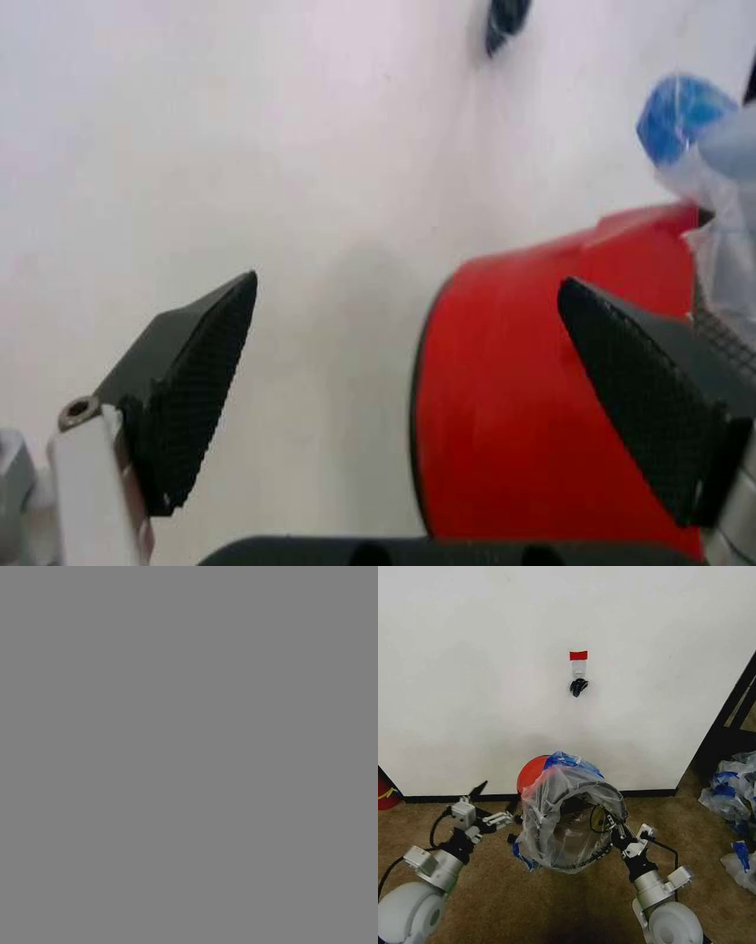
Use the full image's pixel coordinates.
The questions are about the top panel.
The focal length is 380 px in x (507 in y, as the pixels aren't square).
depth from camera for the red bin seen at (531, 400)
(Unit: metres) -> 0.190 m
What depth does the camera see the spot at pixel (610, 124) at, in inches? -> 21.0 in
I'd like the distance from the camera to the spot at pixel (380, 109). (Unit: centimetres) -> 40.7 cm
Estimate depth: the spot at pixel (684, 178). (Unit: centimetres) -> 17.9 cm
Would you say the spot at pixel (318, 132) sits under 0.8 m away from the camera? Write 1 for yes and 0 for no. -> 1
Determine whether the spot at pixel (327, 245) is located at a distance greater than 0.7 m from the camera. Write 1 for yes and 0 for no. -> 0
